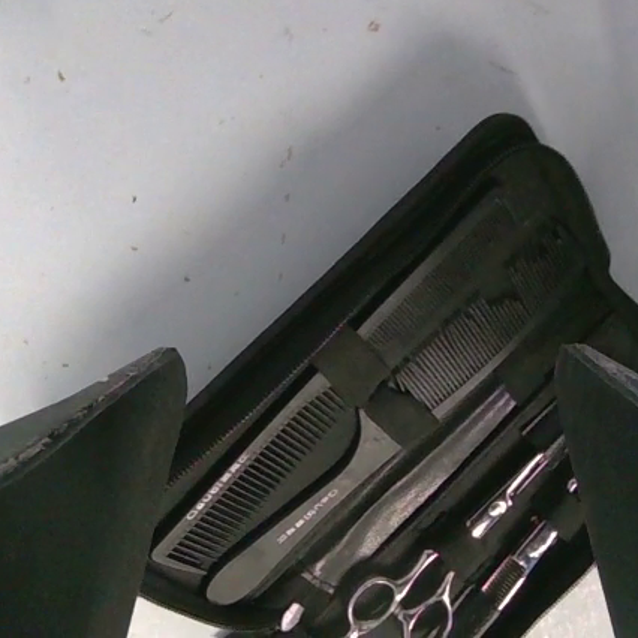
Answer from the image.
Side of the black case at x=430, y=327 with respect to the end effector: left or right? right
Forward distance along the gripper's pointing direction, fingertips to the black case at x=430, y=327? 66 mm
